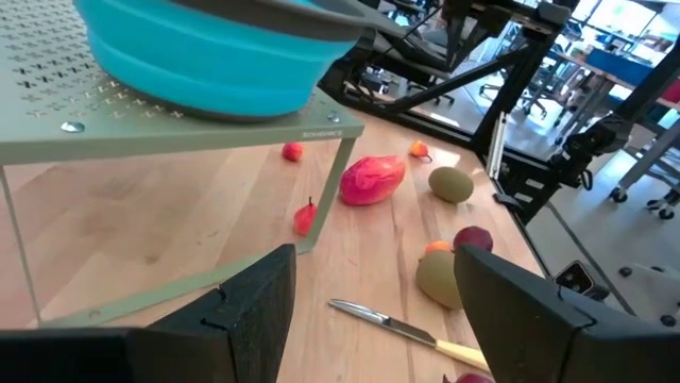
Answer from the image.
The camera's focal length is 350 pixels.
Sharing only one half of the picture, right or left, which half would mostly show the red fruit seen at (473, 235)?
right
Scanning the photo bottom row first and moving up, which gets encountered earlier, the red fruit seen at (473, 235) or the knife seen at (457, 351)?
the knife
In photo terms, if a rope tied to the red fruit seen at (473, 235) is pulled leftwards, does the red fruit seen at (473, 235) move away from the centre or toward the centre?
toward the centre
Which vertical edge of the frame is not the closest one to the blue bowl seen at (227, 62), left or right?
right
